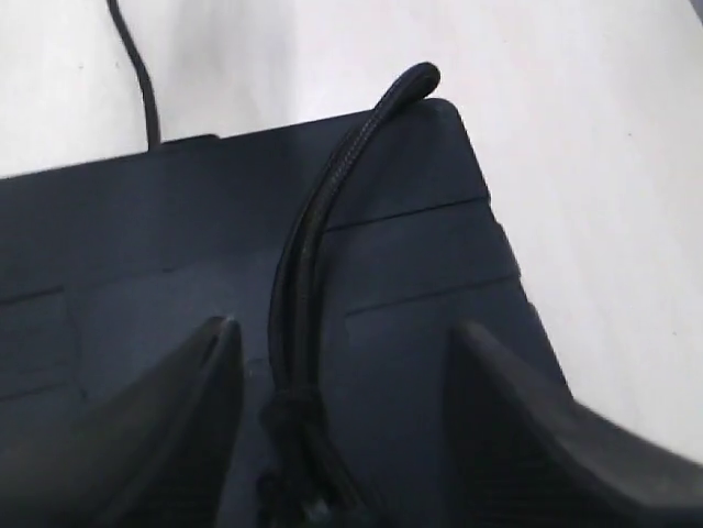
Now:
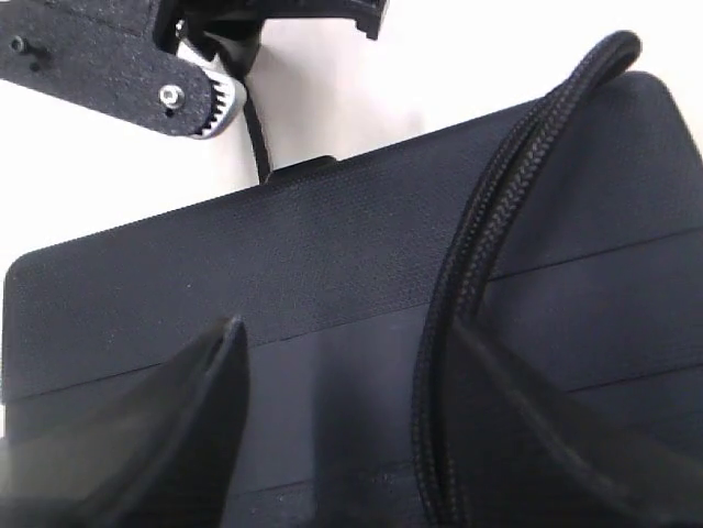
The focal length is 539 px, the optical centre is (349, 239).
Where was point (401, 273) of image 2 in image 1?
[267, 224]
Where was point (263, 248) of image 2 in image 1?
[150, 201]
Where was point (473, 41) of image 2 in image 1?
[332, 77]
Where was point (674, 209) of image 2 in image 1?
[456, 189]
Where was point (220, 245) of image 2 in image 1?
[110, 198]
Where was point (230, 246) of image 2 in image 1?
[119, 199]
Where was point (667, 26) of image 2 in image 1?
[468, 85]
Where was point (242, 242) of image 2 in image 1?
[131, 196]
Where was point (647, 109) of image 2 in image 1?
[443, 123]
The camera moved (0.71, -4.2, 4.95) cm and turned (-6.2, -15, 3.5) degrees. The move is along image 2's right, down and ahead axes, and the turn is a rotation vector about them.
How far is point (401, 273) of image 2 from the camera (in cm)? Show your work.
In image 1: (267, 224)
Lens distortion: small
Corrected for the turn = (267, 224) rotated by (6.2, 15, -3.5) degrees = (406, 166)
Parallax in y = 166 - 273 = -107 px
Pixels from centre = 166 - 239 = -73 px
Depth = (focal length · move down - pixels from centre · move ahead) / parallax = (539 · (-4.2) - (-73) · 4.95) / (-107) = (-2263.8 - (-361.35)) / (-107) = -1902.45 / (-107) = 17.8 cm
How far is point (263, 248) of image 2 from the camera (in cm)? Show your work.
In image 1: (150, 201)
Lens distortion: small
Corrected for the turn = (150, 201) rotated by (6.2, 15, -3.5) degrees = (294, 153)
Parallax in y = 153 - 248 = -95 px
Pixels from centre = 153 - 239 = -86 px
Depth = (focal length · move down - pixels from centre · move ahead) / parallax = (539 · (-4.2) - (-86) · 4.95) / (-95) = (-2263.8 - (-425.7)) / (-95) = -1838.1 / (-95) = 19.3 cm
